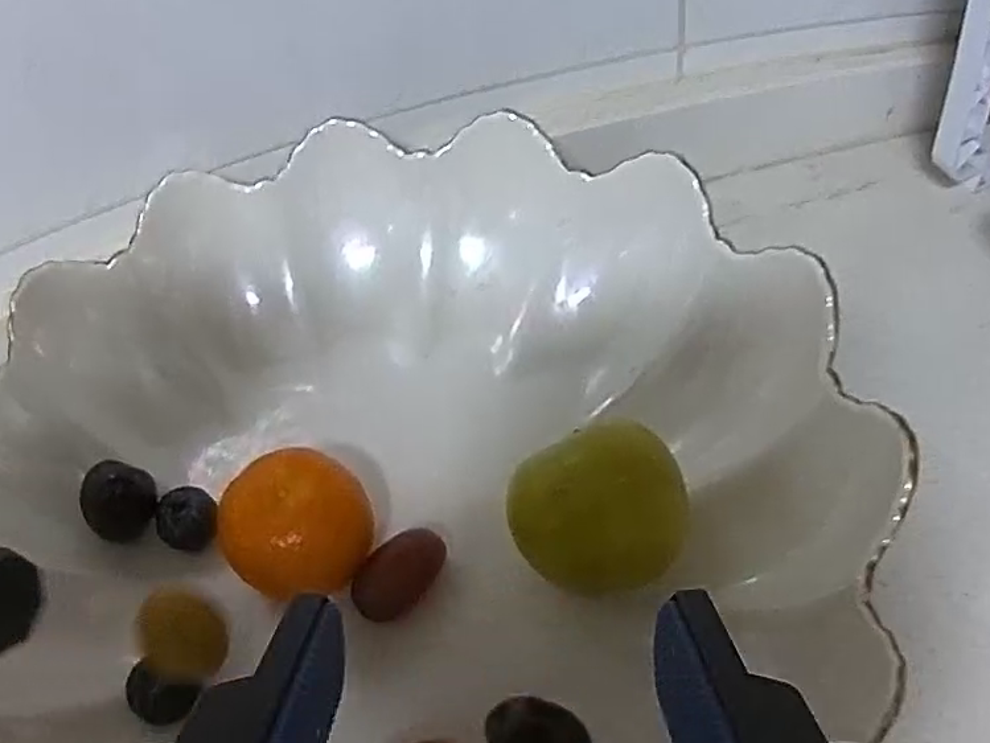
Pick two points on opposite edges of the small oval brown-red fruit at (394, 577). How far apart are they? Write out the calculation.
Physical span ≈ 3.2 cm
Opposite edges: (360, 613), (438, 534)
Span in the image = √((438 − 360)² + (613 − 534)²) = 111 px
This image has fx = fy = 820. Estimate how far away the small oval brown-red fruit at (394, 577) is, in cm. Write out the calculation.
Distance = focal length × physical span / span in the image = 820 × 3.2 / 111 = 23.6 cm
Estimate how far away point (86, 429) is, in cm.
25.8
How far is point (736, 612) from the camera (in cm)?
19.9
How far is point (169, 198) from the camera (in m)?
0.273
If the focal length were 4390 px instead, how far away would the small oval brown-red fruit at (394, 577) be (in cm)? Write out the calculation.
Distance = focal length × physical span / span in the image = 4390 × 3.2 / 111 = 126.6 cm
